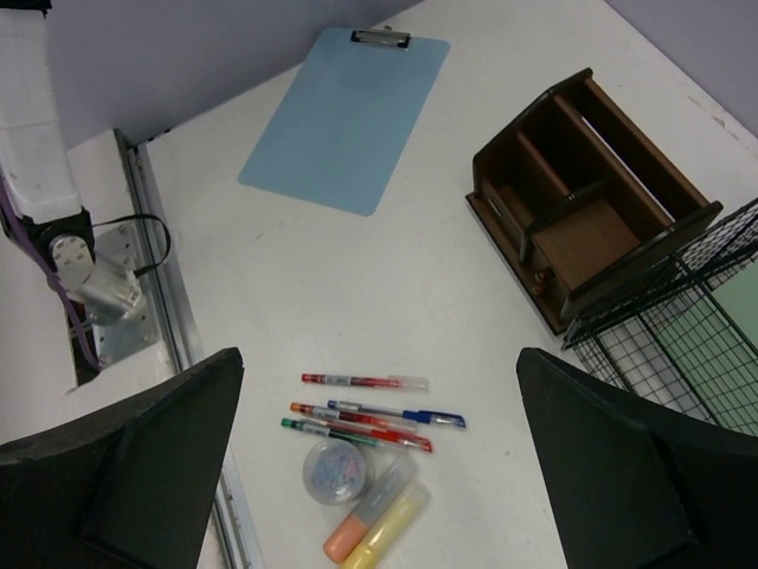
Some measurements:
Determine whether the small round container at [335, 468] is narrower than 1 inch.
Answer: Nope
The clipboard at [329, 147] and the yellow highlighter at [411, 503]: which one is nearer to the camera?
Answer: The yellow highlighter
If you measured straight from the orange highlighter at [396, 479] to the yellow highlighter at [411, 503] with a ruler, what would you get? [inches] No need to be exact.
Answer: 1 inch
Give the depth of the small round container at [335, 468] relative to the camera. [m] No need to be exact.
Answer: 0.44 metres
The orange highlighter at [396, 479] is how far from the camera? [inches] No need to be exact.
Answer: 18 inches
